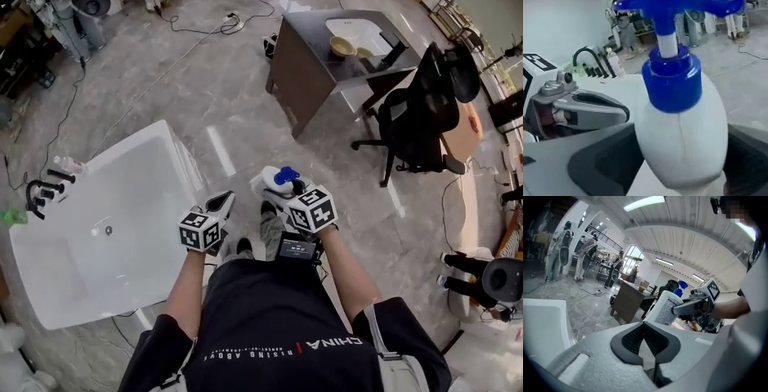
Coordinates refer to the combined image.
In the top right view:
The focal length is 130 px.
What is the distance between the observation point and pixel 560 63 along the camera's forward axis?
12.230 ft

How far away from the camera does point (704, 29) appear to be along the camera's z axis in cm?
253.0

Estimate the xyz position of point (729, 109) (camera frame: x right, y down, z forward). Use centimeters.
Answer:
(71.0, 13.6, 105.3)

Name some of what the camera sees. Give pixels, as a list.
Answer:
- bottle (679,132)

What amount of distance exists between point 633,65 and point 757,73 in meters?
2.202

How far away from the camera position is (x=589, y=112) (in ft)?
0.680

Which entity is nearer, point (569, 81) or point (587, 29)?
point (569, 81)

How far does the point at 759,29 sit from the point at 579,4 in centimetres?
515.8

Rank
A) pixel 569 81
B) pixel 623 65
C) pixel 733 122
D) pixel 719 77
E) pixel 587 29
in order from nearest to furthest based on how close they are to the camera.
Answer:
1. pixel 569 81
2. pixel 733 122
3. pixel 719 77
4. pixel 623 65
5. pixel 587 29

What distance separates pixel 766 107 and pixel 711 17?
7.187 feet

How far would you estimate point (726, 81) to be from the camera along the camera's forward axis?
4.198 feet

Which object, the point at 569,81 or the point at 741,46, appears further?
the point at 741,46

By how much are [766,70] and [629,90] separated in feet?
4.679

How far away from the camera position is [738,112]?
3.224ft

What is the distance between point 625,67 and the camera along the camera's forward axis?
2.785 metres

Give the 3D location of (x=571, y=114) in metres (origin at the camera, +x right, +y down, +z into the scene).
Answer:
(-0.109, 0.027, 0.205)

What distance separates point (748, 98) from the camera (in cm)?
100.2

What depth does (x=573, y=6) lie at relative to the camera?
143.58 inches
